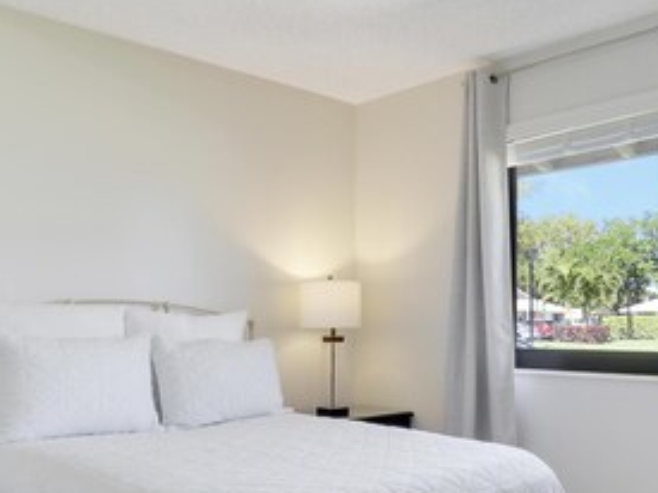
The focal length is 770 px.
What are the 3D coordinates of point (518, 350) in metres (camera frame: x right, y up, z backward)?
(0.93, -0.51, -3.70)

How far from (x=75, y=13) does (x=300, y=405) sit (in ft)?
7.23

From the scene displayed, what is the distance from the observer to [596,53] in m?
3.43

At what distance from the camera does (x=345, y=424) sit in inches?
116

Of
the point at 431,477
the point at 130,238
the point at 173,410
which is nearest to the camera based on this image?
the point at 431,477

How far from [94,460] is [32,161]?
1.52 m

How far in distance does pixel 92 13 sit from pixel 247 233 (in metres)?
1.25

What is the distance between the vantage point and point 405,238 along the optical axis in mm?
4194

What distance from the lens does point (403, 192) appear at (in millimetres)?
4232

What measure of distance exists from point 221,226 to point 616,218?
1.90 metres

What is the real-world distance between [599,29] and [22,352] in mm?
2700

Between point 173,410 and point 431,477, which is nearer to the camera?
point 431,477

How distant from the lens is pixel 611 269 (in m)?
3.45

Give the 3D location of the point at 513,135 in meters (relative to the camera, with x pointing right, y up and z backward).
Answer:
(0.89, 0.53, -3.72)

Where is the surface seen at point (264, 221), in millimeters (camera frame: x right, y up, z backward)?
(-331, 122, -4104)

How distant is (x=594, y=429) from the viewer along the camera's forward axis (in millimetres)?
3287

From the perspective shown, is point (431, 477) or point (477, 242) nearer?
point (431, 477)

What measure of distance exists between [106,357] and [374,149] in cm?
213

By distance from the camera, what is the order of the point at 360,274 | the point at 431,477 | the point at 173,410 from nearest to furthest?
the point at 431,477
the point at 173,410
the point at 360,274

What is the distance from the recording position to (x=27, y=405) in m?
2.70

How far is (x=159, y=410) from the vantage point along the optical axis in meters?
3.07

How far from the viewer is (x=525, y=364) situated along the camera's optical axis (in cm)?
365

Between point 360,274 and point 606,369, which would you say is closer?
point 606,369
